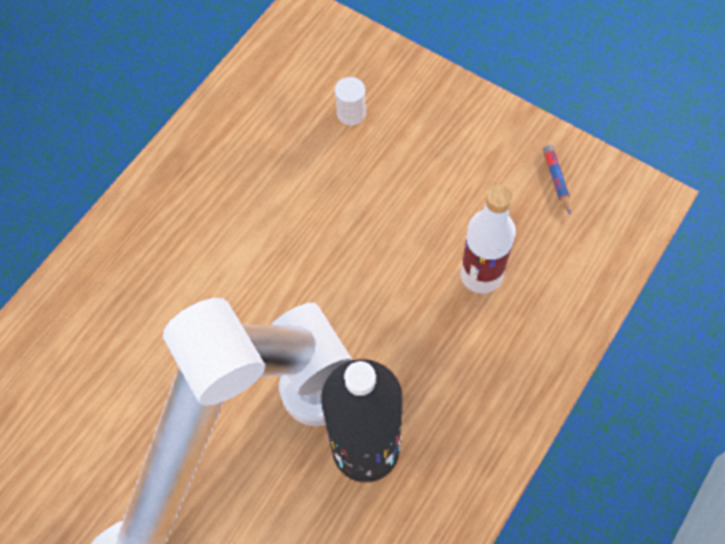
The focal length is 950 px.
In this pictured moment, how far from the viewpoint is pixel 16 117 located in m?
2.56

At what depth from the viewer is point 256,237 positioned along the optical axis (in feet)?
4.45

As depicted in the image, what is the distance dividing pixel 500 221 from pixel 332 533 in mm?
440

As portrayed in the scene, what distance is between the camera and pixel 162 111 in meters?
2.56

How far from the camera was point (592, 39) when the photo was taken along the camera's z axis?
2.63 m

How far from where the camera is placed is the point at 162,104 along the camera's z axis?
2571 mm

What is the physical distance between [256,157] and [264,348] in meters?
0.49

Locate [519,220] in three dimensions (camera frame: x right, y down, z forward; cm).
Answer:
(22.6, -7.5, 135.9)

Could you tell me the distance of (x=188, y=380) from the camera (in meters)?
0.94

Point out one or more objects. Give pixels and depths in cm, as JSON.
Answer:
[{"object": "cylinder", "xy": [351, 101], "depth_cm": 137.1}, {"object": "marker", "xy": [557, 176], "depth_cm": 136.7}, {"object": "bottle", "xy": [364, 418], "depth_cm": 98.2}]

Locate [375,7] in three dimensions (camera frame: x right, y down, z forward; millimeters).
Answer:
(37, -760, 2689)

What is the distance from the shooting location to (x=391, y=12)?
8.797ft

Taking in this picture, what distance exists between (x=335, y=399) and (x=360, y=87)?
22.17 inches

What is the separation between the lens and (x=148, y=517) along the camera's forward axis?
1.06 meters
